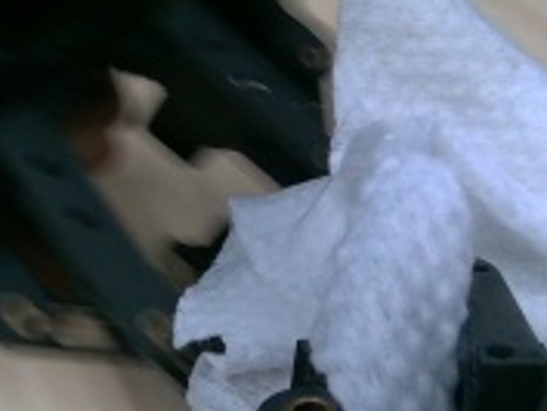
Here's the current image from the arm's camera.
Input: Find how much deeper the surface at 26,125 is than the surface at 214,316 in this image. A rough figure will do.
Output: 2 cm
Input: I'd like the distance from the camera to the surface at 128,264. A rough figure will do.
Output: 12 cm
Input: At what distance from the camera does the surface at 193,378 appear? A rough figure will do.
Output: 10 cm
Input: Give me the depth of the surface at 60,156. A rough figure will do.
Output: 12 cm
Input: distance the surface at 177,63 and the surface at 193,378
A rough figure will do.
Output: 7 cm
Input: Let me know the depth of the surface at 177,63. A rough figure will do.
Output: 14 cm
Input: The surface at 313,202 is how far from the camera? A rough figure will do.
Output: 10 cm
